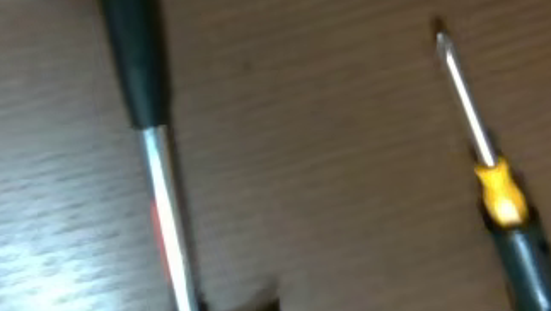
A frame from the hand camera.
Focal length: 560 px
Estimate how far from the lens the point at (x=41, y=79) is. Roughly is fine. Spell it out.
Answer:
one hundred sixty-seven millimetres
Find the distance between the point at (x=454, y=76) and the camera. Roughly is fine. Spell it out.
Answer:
one hundred ninety-nine millimetres
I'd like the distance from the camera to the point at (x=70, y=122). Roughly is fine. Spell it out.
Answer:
one hundred seventy-three millimetres
